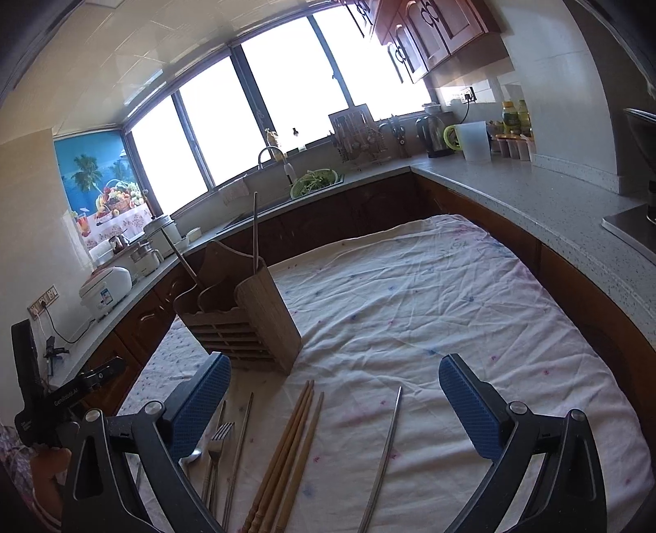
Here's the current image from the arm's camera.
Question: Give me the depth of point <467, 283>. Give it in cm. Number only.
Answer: 33.7

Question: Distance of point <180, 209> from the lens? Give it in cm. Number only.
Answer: 192.1

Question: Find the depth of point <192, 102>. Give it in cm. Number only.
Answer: 153.0

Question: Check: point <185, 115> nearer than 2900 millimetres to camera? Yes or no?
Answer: yes

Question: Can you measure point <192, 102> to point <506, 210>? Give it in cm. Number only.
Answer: 240.3

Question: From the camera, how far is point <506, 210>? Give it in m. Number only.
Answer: 0.393

